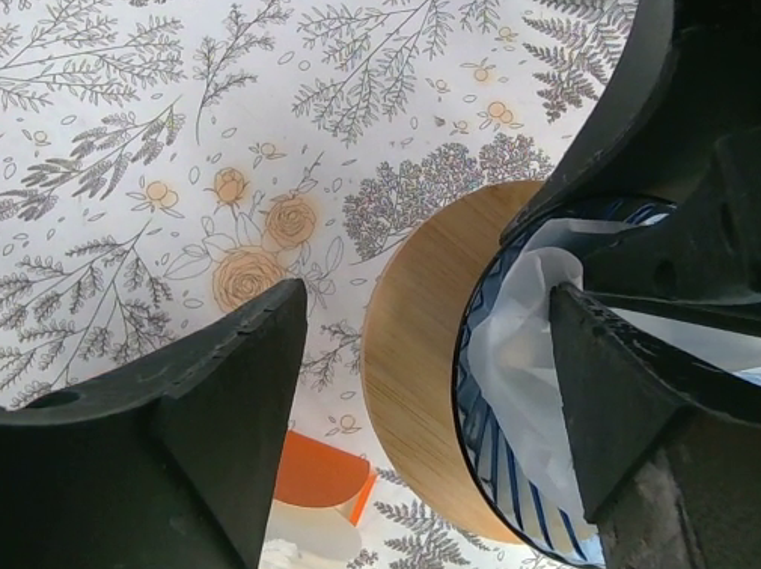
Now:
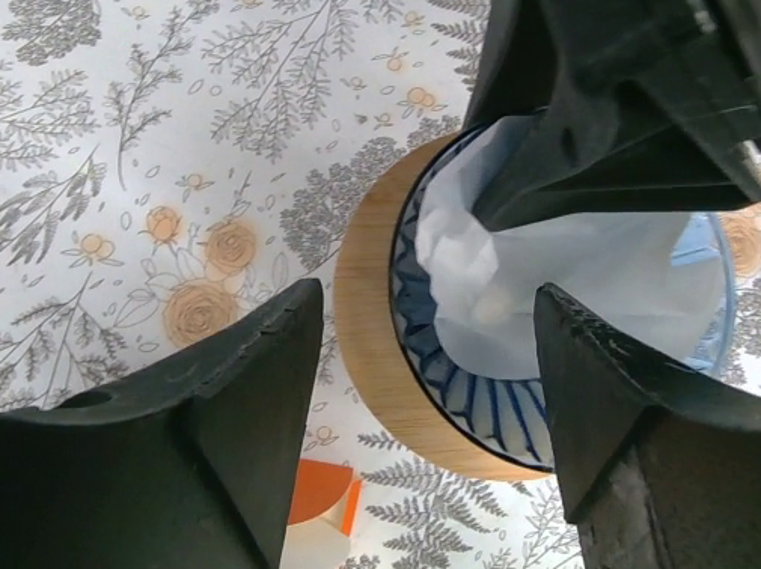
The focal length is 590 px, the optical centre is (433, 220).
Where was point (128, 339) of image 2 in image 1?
[175, 292]
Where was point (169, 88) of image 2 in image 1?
[260, 53]
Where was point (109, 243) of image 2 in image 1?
[173, 193]
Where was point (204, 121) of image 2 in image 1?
[287, 92]
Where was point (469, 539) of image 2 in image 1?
[468, 554]
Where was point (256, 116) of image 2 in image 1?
[339, 98]
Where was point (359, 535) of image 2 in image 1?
[363, 528]
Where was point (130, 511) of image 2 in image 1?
on the gripper
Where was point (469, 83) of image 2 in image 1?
[549, 107]
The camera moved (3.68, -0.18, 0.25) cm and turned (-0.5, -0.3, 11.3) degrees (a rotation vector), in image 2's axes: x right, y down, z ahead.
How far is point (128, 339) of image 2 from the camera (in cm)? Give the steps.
Match in image 1: (175, 292)
Lens distortion: small
Corrected for the turn = (175, 292) rotated by (0.5, 0.3, -11.3) degrees = (198, 335)
Shift in x = 198 - 128 = 70 px
Pixels from centre = 198 - 433 = -235 px
Depth = (focal length * move right - pixels from centre * move ahead) / shift = (590 * 3.68 - (-235) * 0.25) / 70 = (2171.2 - (-58.75)) / 70 = 2229.95 / 70 = 31.9 cm
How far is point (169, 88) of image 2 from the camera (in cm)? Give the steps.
Match in image 1: (260, 53)
Lens distortion: small
Corrected for the turn = (260, 53) rotated by (0.5, 0.3, -11.3) degrees = (233, 85)
Shift in x = 233 - 169 = 64 px
Pixels from centre = 233 - 433 = -200 px
Depth = (focal length * move right - pixels from centre * move ahead) / shift = (590 * 3.68 - (-200) * 0.25) / 64 = (2171.2 - (-50)) / 64 = 2221.2 / 64 = 34.7 cm
